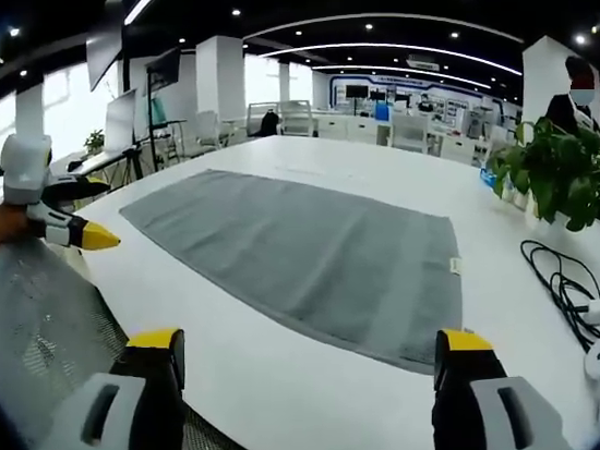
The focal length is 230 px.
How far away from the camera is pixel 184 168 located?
0.772 m

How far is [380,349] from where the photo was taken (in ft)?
0.613

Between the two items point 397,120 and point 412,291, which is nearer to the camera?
point 412,291

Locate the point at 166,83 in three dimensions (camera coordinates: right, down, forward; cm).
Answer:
(-117.0, -124.7, 148.7)

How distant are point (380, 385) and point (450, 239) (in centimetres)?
29.3

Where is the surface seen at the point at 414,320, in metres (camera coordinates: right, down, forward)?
(0.122, 0.103, 0.211)

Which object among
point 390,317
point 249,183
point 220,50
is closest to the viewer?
point 390,317

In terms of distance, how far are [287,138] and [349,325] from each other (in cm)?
115.7

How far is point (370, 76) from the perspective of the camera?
5.752 m

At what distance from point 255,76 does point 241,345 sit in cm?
657.5

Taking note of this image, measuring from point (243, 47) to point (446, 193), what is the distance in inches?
237.93

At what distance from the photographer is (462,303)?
0.221 meters

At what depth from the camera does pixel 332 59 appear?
19.235ft

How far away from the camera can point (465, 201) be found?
490mm

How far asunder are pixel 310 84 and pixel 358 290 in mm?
7391

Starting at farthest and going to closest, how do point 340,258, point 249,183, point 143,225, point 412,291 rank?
point 249,183 > point 143,225 > point 340,258 > point 412,291

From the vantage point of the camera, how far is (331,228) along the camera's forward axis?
15.00 inches

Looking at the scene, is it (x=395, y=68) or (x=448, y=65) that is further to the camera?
(x=395, y=68)

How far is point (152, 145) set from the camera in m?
1.684

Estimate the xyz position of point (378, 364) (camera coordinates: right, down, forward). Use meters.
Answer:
(0.070, 0.126, 0.172)

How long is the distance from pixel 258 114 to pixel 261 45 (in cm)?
331.8

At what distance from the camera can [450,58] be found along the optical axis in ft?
12.503

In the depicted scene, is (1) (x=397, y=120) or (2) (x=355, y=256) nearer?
(2) (x=355, y=256)
